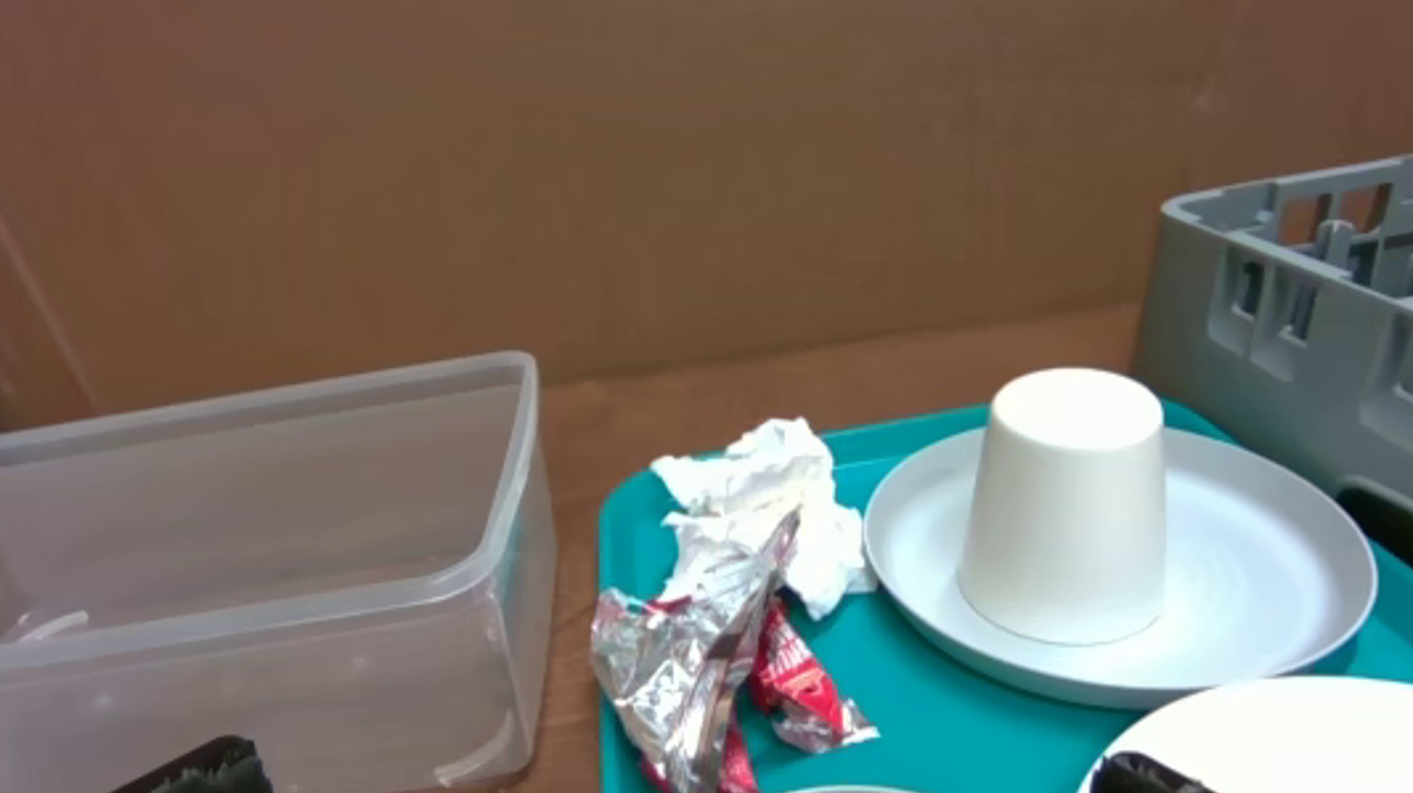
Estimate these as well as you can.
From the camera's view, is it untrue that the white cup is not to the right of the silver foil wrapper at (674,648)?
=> yes
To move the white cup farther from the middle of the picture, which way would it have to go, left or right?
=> right
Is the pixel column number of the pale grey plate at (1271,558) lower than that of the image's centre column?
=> no
